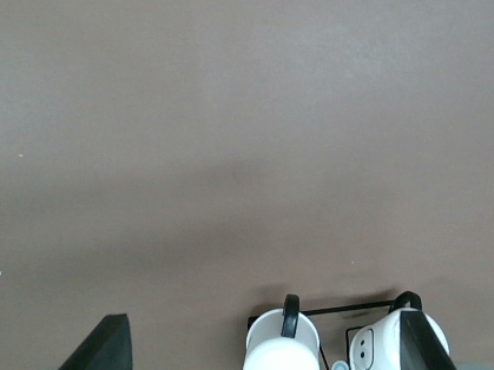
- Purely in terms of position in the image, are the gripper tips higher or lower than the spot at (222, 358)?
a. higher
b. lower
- a
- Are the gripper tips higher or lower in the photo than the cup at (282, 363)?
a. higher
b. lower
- a
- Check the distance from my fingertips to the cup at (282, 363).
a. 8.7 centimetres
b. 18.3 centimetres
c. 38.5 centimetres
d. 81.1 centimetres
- c
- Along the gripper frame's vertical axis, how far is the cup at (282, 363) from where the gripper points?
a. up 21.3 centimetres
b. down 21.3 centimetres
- b
